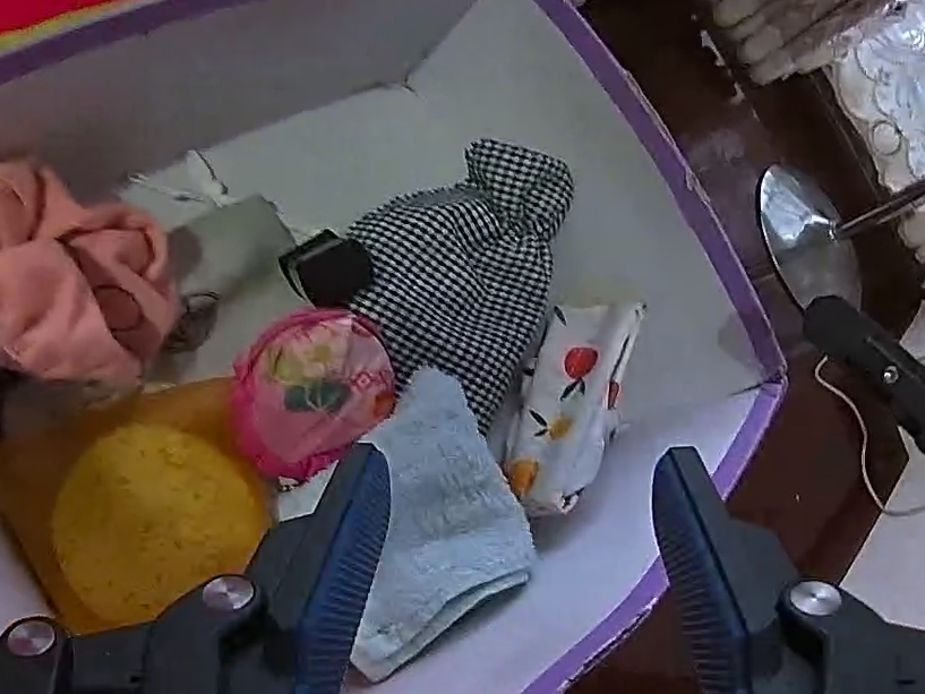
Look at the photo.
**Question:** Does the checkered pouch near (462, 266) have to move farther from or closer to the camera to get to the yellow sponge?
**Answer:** closer

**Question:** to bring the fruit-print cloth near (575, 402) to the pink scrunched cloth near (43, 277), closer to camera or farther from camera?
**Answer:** closer

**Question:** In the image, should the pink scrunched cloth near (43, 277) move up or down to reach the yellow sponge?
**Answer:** down

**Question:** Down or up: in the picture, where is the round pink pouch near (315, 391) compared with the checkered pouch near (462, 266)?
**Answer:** down

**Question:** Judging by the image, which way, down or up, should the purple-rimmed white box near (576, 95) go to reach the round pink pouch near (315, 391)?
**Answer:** down

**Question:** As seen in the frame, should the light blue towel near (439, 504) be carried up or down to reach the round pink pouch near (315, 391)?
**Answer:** up

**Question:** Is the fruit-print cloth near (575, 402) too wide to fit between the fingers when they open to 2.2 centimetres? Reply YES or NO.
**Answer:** YES

